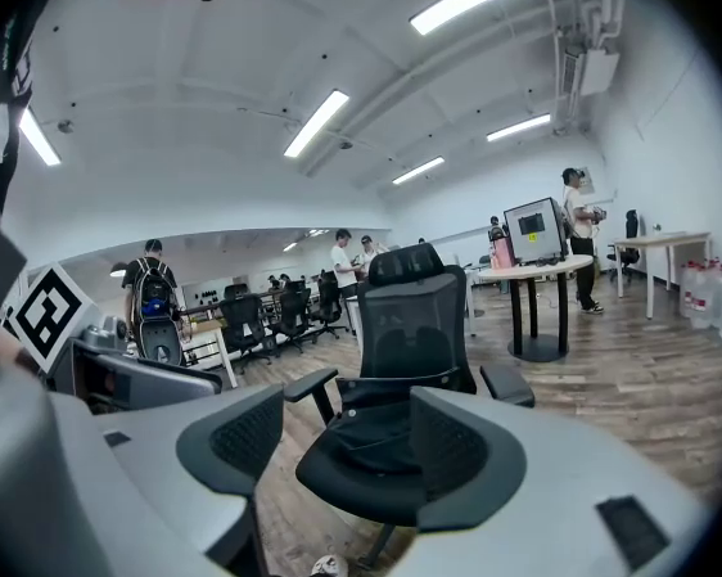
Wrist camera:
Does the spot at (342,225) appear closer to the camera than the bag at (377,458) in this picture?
no
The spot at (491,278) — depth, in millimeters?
Roughly 1352 mm.
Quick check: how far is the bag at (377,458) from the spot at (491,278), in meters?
approx 1.446 m
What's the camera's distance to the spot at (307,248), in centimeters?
Depth: 568.5 cm.
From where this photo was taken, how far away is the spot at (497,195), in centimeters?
It's 378.7 cm away.
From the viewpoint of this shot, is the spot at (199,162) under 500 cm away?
yes
